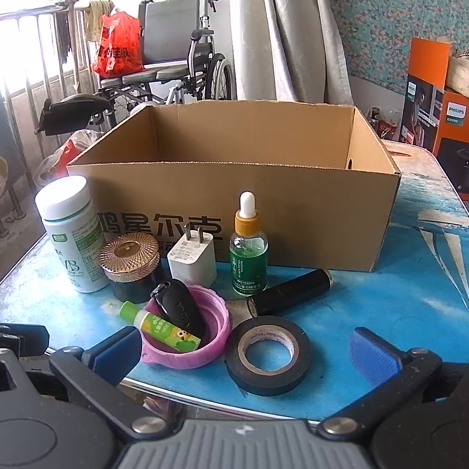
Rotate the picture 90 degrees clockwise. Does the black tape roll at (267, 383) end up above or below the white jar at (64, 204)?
below
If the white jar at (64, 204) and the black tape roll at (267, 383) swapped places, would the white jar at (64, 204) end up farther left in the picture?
no
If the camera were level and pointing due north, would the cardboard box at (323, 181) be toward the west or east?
east
